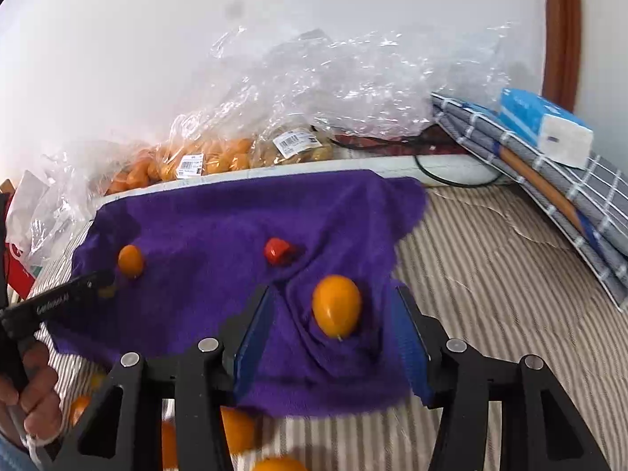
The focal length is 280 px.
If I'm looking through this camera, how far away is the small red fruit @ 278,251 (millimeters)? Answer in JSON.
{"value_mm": 217}
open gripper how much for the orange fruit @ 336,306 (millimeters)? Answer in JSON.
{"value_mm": 33}
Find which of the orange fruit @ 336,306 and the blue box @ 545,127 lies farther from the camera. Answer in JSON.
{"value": "blue box"}
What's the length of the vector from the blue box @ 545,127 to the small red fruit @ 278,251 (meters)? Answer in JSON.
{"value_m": 0.313}
